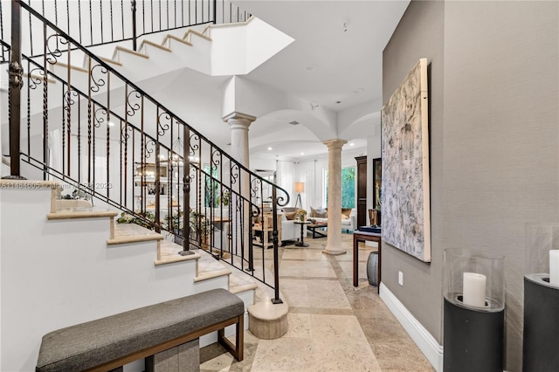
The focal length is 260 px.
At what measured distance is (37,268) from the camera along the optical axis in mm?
1437

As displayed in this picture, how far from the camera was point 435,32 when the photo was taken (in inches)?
71.9

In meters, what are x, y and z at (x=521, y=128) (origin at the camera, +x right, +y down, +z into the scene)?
(1.32, -0.31, 1.40)

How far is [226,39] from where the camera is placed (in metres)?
3.47

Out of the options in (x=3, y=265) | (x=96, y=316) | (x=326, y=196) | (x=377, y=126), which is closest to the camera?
(x=3, y=265)

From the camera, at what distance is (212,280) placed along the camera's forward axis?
2.11 meters

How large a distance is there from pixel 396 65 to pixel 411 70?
584 millimetres

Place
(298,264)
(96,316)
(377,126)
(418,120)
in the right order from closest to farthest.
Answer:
(96,316) → (418,120) → (298,264) → (377,126)

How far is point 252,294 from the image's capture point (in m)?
2.35

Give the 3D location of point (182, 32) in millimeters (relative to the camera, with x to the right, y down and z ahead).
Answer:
(-2018, -3206, 5352)

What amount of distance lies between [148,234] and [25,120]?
249 cm

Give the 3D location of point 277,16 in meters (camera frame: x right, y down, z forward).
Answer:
(-0.02, -1.58, 2.37)

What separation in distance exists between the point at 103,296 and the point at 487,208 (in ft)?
8.05

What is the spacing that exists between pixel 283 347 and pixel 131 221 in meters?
2.27

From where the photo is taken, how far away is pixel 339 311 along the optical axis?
264 cm

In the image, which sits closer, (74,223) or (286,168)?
(74,223)

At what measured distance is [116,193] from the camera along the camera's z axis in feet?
22.4

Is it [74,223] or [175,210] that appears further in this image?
[175,210]

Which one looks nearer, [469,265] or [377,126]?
[469,265]

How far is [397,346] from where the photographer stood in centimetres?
203

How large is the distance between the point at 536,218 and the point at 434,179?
596 mm

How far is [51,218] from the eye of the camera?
1.47 m

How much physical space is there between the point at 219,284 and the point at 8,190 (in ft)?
4.80
